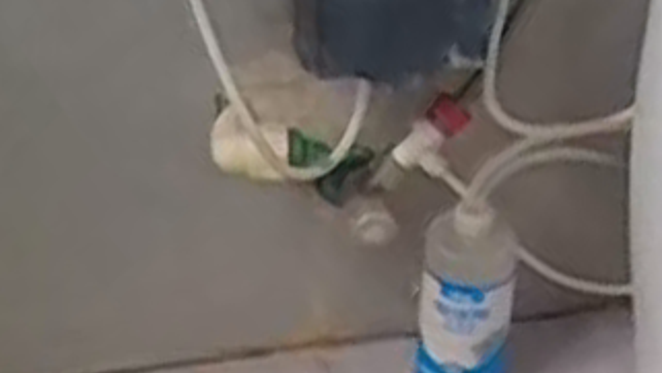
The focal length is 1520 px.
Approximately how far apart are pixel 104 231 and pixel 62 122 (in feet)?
0.315

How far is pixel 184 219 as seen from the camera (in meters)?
1.003

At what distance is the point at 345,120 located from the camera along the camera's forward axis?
99.7 centimetres

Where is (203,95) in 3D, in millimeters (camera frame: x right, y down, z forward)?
(-77, -55, 917)

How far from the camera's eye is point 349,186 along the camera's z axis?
102.6cm

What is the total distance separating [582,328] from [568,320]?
0.043ft

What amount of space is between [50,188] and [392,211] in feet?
0.758

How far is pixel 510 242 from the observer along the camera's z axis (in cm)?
103.8

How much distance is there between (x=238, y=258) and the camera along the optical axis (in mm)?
1041

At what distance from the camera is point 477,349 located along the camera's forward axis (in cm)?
104.1

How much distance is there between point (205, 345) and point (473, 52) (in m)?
0.323

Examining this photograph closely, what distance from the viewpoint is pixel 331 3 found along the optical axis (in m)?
0.885

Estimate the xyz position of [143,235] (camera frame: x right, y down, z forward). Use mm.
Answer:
(-125, 33, 1014)

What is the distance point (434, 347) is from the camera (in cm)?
106.0

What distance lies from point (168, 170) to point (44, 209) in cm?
9.2

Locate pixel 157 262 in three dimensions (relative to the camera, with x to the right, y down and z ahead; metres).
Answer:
(-0.117, 0.052, 1.032)

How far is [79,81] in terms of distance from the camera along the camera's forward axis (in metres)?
0.924

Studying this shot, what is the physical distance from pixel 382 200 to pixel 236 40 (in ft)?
0.487
